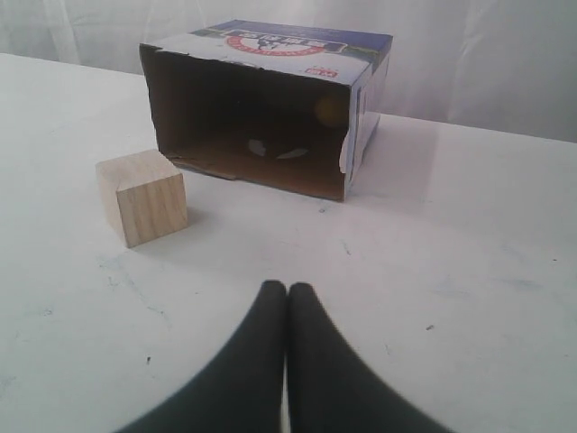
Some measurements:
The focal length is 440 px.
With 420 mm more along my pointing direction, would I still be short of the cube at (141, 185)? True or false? False.
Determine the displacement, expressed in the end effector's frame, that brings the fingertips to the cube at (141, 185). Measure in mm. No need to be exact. Left by 121 mm; down by 51 mm; forward by 261 mm.
